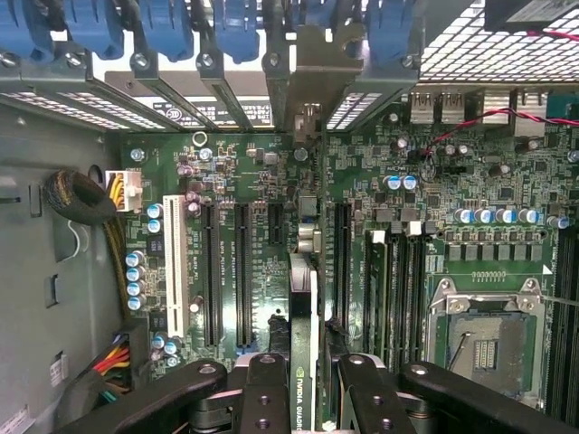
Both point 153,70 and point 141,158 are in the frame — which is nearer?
point 153,70

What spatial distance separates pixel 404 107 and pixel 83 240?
19.0 centimetres

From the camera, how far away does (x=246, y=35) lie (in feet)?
0.32

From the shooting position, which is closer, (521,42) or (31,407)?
(521,42)

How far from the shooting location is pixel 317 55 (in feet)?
0.35

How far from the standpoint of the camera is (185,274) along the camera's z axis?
221 mm

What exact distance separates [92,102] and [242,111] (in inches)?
2.42

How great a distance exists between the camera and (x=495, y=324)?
22.8cm

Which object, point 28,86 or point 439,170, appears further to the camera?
point 439,170

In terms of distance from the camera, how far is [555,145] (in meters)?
0.22

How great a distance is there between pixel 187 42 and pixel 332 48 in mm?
42

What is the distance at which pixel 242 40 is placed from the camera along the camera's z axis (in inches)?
3.86

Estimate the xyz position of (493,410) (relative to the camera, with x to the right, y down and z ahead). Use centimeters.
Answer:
(4.6, 4.3, 7.9)

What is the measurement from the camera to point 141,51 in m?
0.11

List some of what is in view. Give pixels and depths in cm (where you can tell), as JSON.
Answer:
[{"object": "flat green gpu card", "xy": [304, 307]}, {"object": "big green board", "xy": [235, 172], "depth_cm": 22.0}]

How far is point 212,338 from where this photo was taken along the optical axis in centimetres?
22.6

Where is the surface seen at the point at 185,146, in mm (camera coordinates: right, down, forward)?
(-64, -46, 218)

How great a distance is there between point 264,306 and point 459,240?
13.0 cm
